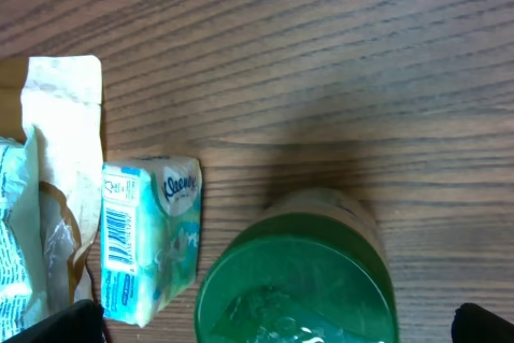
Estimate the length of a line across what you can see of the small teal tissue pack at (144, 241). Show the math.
Physical size ≈ 5.2 cm
Edge pixels: (100, 241), (199, 241)
Apparent size = 199 − 100 = 99 px
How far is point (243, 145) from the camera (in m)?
0.187
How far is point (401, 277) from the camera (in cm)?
18.3
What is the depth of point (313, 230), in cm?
10.7
